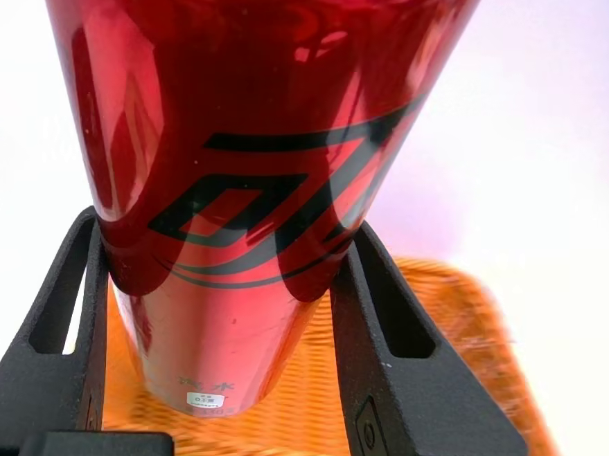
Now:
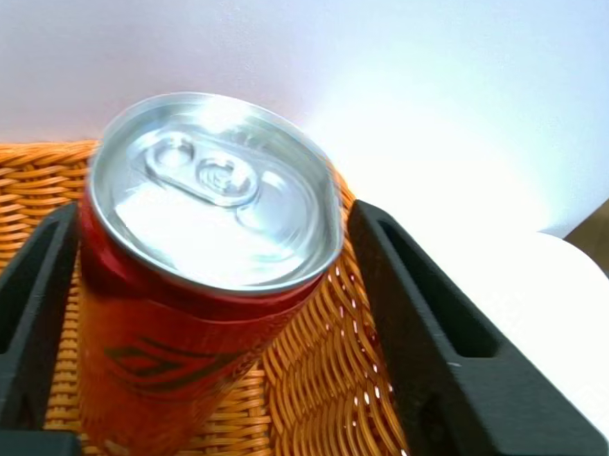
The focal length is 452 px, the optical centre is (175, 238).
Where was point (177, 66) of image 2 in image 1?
[383, 223]
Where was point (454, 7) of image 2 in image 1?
[553, 207]
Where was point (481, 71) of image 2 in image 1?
[578, 242]
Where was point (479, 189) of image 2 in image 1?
[594, 321]
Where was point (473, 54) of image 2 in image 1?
[570, 232]
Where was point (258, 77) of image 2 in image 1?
[429, 232]
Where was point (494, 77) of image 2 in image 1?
[589, 246]
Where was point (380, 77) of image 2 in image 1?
[506, 239]
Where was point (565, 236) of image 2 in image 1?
out of view
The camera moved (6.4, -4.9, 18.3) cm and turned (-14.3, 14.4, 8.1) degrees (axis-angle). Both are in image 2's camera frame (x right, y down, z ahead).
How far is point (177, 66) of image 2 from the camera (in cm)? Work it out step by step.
In image 1: (383, 223)
Lens distortion: small
Without the rotation = (383, 223) rotated by (14.3, -14.4, -8.1) degrees = (251, 91)
Parallax in x = 251 - 177 = 74 px
Pixels from centre = 251 - 175 = 76 px
Depth = (focal length * move right - pixels from centre * move ahead) / parallax = (452 * 6.4 - 76 * 18.3) / 74 = (2892.8 - 1390.8) / 74 = 1502 / 74 = 20.3 cm
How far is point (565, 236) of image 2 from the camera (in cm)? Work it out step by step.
In image 1: out of view, so can't triangulate
Depth by eye ≈ 31.4 cm
